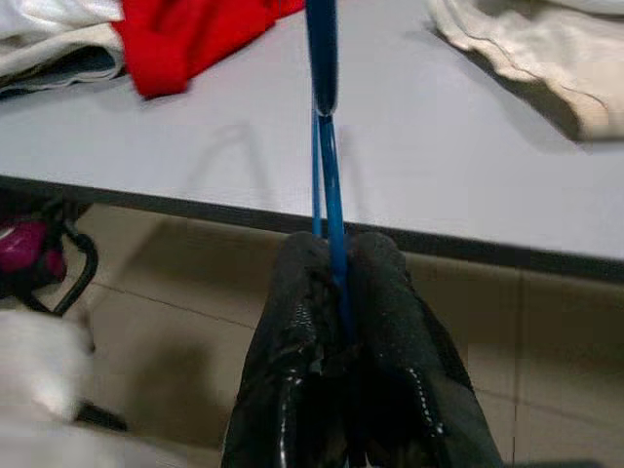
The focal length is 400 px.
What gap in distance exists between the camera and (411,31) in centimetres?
27.3

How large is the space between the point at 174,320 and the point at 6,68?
72.9 cm

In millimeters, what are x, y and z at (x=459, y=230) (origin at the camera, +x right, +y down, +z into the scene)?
(60, 1, 161)

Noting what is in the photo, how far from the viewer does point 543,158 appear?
18.0cm

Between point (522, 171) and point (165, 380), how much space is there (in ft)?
2.869

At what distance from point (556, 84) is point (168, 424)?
2.873ft

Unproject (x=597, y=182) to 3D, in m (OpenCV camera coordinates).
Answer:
(0.121, -0.020, 0.167)

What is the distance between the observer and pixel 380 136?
8.02 inches

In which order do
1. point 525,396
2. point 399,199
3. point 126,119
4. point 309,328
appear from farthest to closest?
point 525,396 > point 126,119 > point 399,199 > point 309,328

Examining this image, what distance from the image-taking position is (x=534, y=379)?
0.777 m

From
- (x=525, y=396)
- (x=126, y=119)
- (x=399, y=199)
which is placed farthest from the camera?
(x=525, y=396)

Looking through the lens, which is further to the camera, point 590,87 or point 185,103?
point 185,103

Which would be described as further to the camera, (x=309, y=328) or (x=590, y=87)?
(x=590, y=87)

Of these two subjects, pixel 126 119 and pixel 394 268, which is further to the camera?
pixel 126 119

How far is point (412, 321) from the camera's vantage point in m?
0.063

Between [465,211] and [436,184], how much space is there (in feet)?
0.063

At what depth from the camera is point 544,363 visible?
793mm

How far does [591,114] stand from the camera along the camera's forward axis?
0.187m

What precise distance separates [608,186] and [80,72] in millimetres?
350

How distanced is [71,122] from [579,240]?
29.8cm

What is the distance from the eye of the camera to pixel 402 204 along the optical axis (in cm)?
17.3

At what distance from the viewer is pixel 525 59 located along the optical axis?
0.227m

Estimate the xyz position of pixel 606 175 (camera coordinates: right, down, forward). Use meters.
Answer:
(0.126, -0.023, 0.169)
